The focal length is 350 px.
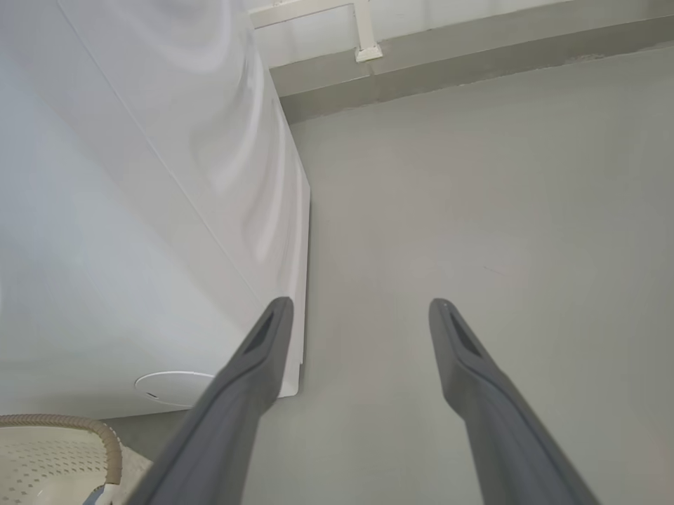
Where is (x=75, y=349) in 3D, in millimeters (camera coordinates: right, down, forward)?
(-236, 88, 310)

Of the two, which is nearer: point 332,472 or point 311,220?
point 332,472

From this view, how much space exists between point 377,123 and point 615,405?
2.548 feet

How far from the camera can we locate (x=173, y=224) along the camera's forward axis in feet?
0.801

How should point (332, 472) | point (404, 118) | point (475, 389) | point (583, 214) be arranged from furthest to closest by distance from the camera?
point (404, 118)
point (583, 214)
point (332, 472)
point (475, 389)

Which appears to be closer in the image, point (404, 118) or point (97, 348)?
point (97, 348)

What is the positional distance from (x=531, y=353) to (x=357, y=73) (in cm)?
84.5

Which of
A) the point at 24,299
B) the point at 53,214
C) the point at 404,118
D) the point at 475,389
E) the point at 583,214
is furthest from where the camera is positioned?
the point at 404,118

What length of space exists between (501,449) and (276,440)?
41.3cm

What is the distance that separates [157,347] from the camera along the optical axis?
31.1cm

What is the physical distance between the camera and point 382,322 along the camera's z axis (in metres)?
0.488

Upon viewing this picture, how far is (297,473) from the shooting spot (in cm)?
37.6

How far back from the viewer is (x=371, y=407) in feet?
1.335

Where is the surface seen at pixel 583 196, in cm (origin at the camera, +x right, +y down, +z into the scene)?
(40.5, -9.4, 55.4)

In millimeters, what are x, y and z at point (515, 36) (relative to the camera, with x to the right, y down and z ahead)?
(453, -549, 884)

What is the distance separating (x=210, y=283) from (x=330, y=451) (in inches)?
9.83

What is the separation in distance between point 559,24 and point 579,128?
1.295 feet

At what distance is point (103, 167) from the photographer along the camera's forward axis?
0.193 meters

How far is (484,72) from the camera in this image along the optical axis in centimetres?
89.8

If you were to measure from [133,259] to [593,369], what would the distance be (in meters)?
0.462

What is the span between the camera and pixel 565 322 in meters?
0.412

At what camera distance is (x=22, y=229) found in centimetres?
20.8

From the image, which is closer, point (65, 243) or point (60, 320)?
point (65, 243)
